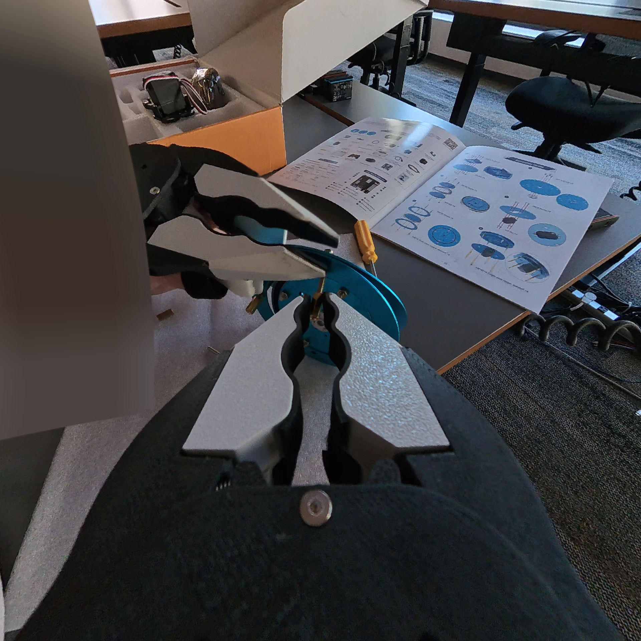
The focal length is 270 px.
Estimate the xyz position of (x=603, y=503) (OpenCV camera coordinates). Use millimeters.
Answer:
(796, 515, 756)

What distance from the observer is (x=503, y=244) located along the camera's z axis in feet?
1.07

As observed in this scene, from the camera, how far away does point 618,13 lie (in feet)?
2.49

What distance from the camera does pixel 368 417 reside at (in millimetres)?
71

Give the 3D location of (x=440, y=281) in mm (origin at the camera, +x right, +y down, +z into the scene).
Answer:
(135, -43, 303)

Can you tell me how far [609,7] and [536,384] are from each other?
1.19 meters

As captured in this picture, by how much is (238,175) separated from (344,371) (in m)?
0.15

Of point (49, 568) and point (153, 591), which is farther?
point (49, 568)

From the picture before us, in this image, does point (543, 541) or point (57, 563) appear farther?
point (57, 563)

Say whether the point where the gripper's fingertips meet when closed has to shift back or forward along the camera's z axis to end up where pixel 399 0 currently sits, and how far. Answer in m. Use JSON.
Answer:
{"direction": "forward", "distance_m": 0.241}

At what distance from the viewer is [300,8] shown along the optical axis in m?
0.33

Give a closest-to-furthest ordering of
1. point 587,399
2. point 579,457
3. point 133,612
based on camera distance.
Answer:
point 133,612 → point 579,457 → point 587,399

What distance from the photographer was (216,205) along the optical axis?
170 millimetres

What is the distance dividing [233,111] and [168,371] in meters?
0.42

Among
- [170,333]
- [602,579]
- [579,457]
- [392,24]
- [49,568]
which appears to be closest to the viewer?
[49,568]

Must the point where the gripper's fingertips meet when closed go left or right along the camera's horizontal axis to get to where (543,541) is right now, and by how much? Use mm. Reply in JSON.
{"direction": "right", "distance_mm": 42}

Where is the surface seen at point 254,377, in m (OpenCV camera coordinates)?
(-0.021, 0.018, 0.084)

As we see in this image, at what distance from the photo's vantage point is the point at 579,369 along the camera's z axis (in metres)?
0.98

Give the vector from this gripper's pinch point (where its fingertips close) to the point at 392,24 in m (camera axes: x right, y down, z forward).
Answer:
(0.112, -0.440, 0.258)

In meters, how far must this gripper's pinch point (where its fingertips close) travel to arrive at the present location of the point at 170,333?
0.19

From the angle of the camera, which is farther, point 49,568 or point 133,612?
point 49,568

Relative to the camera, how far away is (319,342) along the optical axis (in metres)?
0.22

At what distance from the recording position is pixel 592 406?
904 millimetres

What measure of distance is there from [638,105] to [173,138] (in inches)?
69.83

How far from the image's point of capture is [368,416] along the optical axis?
7.2 centimetres

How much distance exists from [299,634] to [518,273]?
1.182 ft

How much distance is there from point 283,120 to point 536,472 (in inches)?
45.75
